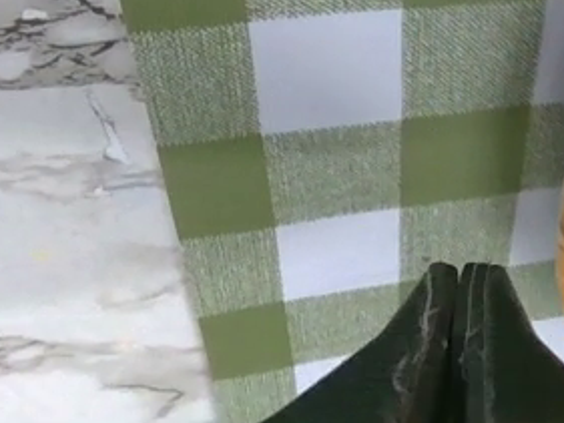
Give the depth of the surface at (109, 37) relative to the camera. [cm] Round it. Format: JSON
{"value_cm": 15}
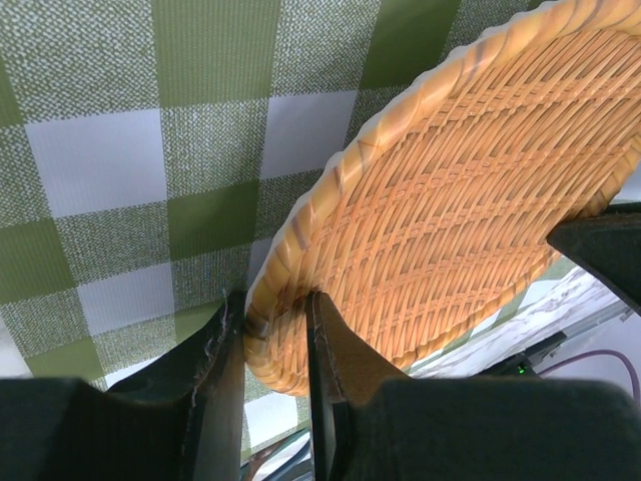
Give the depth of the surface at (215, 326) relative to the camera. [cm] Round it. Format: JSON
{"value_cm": 11}
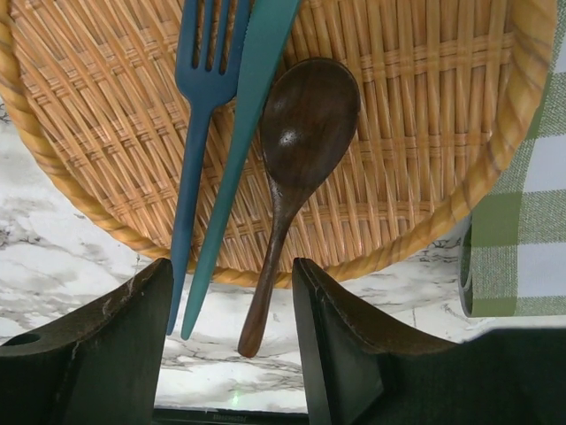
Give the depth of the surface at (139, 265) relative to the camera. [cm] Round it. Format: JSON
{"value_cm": 22}
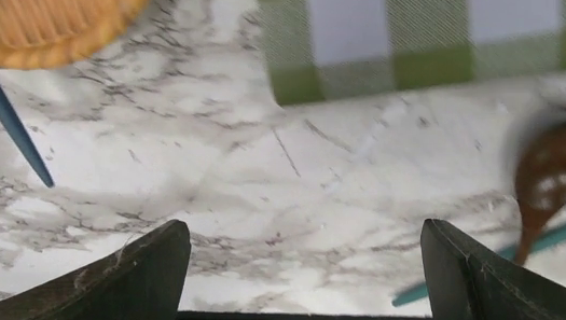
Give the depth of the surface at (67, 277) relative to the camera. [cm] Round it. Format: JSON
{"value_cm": 10}
